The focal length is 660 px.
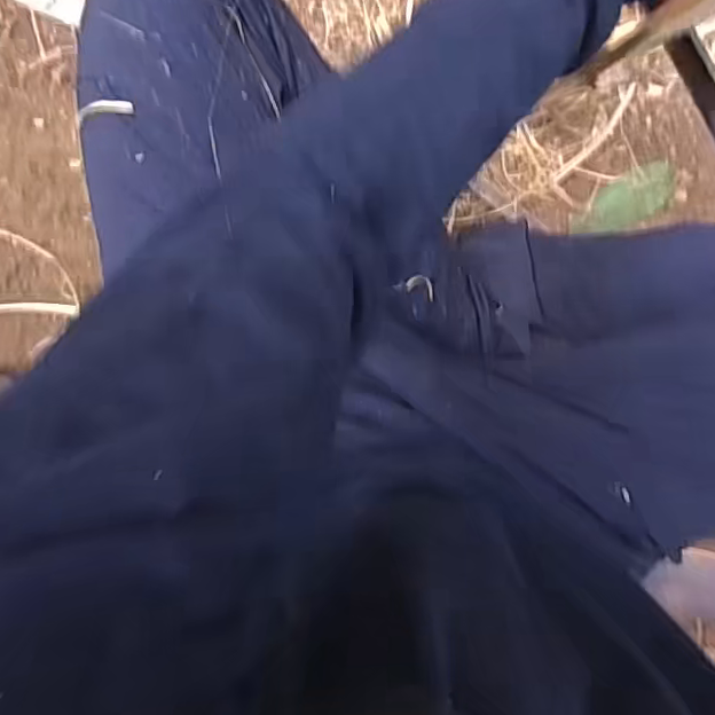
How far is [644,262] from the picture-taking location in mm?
547

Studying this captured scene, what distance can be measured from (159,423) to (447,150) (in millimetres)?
169

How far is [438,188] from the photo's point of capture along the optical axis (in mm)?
281

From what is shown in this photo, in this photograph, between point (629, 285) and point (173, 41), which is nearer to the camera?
point (173, 41)

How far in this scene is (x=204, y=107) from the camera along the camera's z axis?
0.393m

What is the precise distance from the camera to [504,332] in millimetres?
546

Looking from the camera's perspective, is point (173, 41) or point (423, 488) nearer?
point (173, 41)

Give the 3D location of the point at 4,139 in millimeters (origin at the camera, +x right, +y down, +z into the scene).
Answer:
(-338, -218, 658)

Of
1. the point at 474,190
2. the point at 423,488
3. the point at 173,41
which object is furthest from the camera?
the point at 474,190

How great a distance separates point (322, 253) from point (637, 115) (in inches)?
20.20

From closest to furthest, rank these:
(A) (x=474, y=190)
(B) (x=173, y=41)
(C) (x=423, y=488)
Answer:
(B) (x=173, y=41), (C) (x=423, y=488), (A) (x=474, y=190)

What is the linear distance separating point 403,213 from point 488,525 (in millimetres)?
250

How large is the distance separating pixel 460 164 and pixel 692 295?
348 mm

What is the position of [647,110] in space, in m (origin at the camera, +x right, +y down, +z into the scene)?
(0.296, -0.249, 0.603)

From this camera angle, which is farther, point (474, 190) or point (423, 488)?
point (474, 190)

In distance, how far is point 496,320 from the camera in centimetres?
54.8

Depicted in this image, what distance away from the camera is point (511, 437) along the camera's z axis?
466 millimetres

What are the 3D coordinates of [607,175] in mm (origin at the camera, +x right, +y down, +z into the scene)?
(255, -183, 618)

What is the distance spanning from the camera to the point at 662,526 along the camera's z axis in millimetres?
516

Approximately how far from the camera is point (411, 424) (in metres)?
0.448

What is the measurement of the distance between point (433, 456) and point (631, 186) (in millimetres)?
366

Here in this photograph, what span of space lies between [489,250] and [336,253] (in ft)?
1.184

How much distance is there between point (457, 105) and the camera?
268mm
